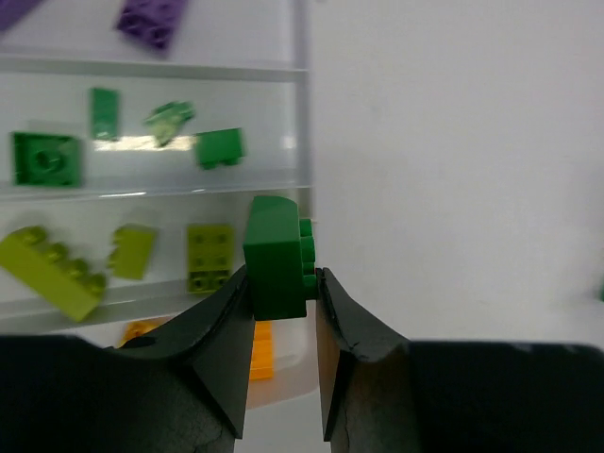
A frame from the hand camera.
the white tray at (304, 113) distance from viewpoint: 29.3 centimeters
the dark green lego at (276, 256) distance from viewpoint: 12.7 centimeters
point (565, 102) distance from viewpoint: 38.7 centimeters
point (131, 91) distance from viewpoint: 24.8 centimeters
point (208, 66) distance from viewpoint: 26.0 centimeters
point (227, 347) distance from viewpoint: 8.7 centimeters
